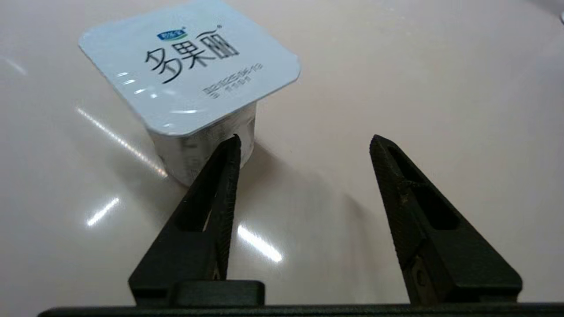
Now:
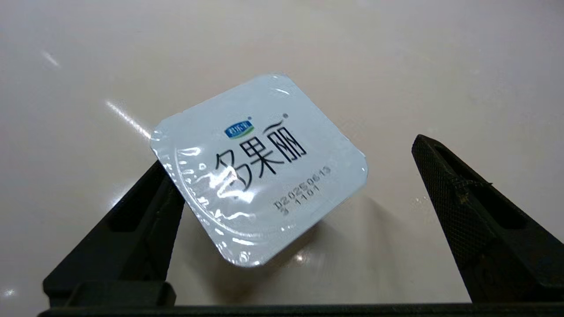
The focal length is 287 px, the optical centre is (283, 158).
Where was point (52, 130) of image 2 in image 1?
out of view
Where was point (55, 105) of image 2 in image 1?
out of view
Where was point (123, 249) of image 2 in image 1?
on the gripper
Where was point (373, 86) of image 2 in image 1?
[292, 24]
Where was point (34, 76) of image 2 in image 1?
out of view
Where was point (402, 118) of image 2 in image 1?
[316, 46]
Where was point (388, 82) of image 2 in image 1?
[306, 21]
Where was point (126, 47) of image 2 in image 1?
out of view
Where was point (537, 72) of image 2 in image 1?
[440, 18]
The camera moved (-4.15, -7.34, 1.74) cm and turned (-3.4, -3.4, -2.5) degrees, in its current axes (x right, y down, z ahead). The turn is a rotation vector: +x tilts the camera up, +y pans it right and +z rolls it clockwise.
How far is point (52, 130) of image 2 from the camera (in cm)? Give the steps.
Match in image 1: out of view, so can't triangulate
Depth ≈ 17.8 cm
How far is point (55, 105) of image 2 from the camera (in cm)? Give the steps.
Match in image 1: out of view, so can't triangulate
Depth ≈ 18.7 cm
